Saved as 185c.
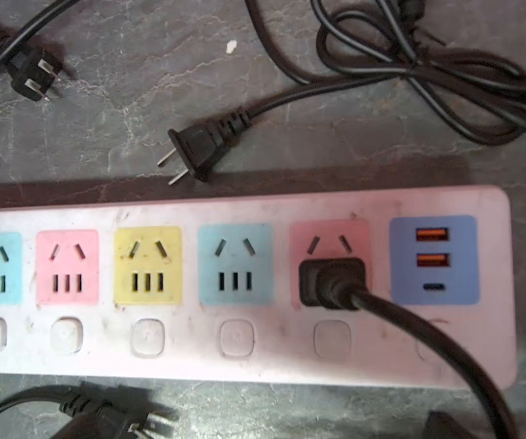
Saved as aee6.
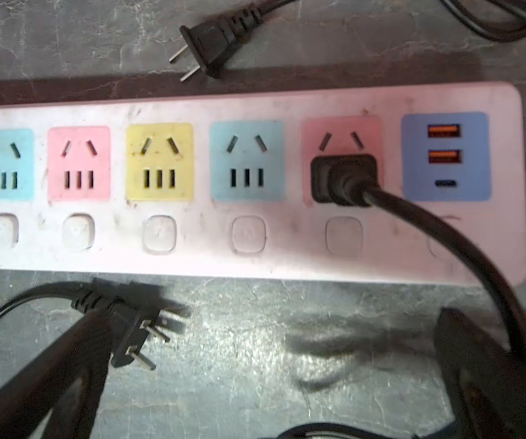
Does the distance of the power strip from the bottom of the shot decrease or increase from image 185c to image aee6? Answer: Increase.
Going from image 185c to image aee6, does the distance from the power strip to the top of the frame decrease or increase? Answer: Decrease.
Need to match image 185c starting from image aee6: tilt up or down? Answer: Up.
